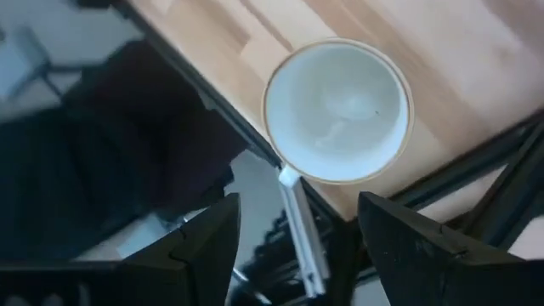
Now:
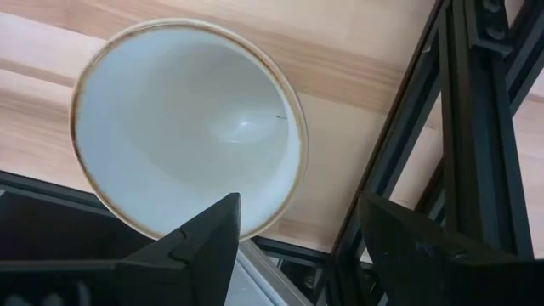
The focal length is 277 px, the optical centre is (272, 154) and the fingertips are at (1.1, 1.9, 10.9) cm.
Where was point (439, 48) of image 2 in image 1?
[527, 139]
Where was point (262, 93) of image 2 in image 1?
[377, 90]
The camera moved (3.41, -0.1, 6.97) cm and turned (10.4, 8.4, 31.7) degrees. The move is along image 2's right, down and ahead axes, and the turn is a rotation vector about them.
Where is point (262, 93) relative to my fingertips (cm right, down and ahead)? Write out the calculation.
Same point in image 1: (377, 90)
Lens distortion: small
Corrected for the turn = (377, 90) rotated by (-10.4, -8.4, -31.7) degrees = (299, 109)
Shift in x = 299 − 262 = 37 px
Pixels from centre = 299 − 272 = 27 px
Depth = (focal length × move right − pixels from centre × move ahead) ÷ shift = (277 × 3.41 − 27 × 6.97) ÷ 37 = (944.57 − 188.19) ÷ 37 = 756.38 ÷ 37 = 20.4 cm
Right of the camera = (x − centre x) × depth ÷ focal length = (262 − 272) × 20.4 ÷ 277 = -0.7 cm
Down from the camera = (y − centre y) × depth ÷ focal length = (93 − 154) × 20.4 ÷ 277 = -4.5 cm
Offset = (right, down, depth) − fingertips = (-0.7, -4.5, 20.4) − (1.1, 1.9, 10.9) = (-1.8, -6.4, 9.5) cm
Would closing now pinch that exact spot? no
